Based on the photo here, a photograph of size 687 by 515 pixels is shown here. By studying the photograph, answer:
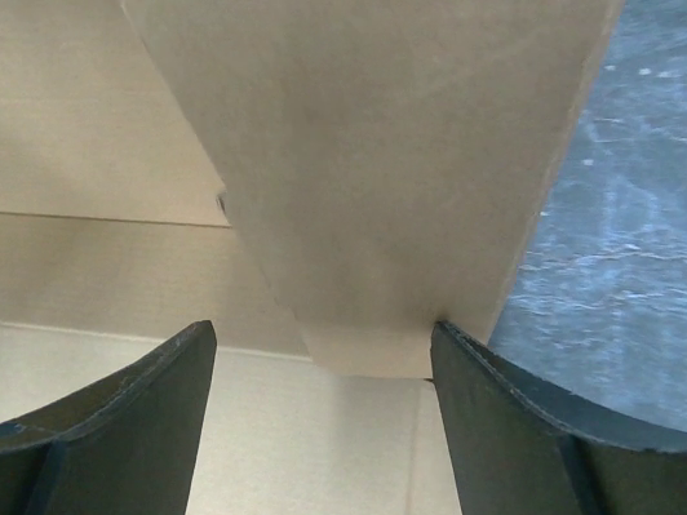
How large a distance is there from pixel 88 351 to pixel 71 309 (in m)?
0.024

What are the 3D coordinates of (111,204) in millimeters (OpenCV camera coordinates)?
(-112, -25, 239)

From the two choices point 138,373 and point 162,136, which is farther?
point 162,136

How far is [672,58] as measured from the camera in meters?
0.214

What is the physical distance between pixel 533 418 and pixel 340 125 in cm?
5.8

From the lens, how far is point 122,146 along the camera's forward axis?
0.642ft

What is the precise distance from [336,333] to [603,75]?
0.159 meters

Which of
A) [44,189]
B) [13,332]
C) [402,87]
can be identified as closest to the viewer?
[402,87]

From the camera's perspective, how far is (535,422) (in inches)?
3.08

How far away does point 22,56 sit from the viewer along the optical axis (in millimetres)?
159

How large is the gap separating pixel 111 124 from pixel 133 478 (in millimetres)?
140

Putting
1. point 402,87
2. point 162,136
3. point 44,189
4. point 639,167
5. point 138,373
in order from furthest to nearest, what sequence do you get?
point 44,189
point 639,167
point 162,136
point 138,373
point 402,87

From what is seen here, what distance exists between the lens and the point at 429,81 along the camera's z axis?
0.078 m

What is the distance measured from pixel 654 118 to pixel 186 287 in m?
0.217

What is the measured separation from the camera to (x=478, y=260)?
12.0 cm

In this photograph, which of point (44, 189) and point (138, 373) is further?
point (44, 189)

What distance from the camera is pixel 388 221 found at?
11.2 centimetres

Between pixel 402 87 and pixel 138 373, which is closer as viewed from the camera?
pixel 402 87

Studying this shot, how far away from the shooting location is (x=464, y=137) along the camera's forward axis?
0.285ft

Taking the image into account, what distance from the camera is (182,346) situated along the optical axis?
4.78 inches

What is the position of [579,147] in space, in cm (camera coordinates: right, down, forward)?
(10.0, -4.7, 21.7)

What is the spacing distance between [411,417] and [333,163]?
0.150 meters

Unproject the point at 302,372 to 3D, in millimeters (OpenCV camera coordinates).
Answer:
(-18, 52, 227)
